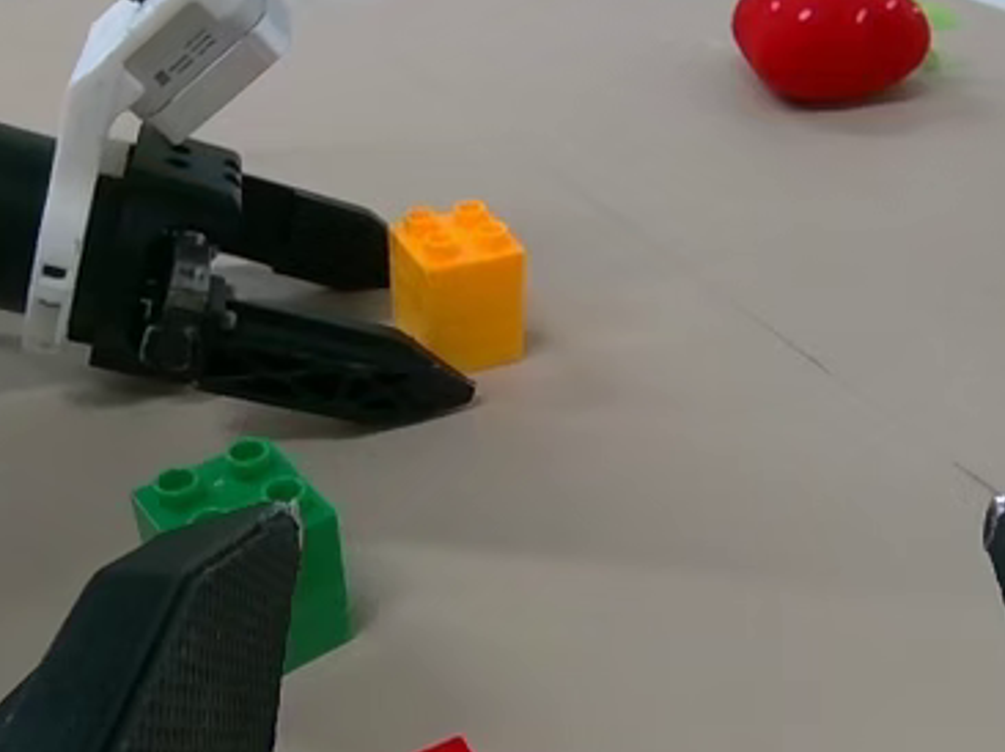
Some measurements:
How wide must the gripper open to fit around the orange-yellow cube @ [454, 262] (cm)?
3.9
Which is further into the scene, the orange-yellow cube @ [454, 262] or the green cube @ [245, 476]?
orange-yellow cube
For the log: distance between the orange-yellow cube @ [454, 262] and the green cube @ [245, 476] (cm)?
10.7
